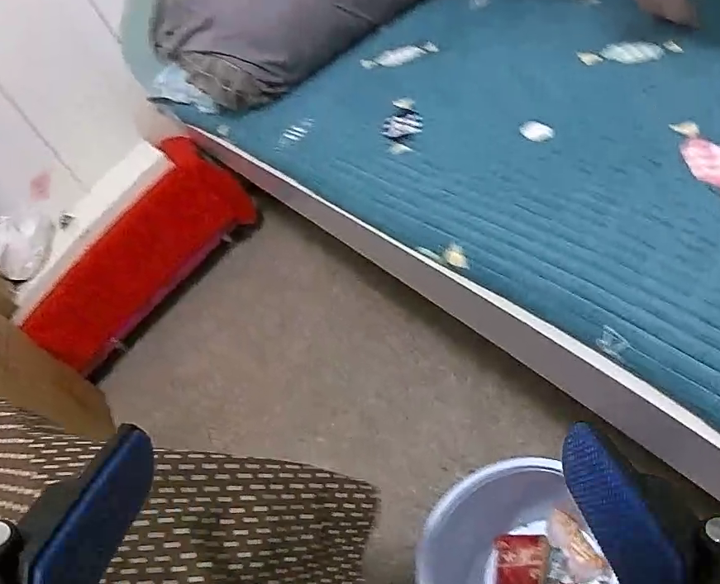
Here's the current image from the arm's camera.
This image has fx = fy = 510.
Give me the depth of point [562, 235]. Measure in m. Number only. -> 0.540
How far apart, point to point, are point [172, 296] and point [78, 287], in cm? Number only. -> 34.6
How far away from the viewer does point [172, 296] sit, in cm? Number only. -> 161.0
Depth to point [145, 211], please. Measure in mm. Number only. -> 1367
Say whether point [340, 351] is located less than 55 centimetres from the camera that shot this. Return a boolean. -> False
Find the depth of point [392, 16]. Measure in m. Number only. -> 1.152
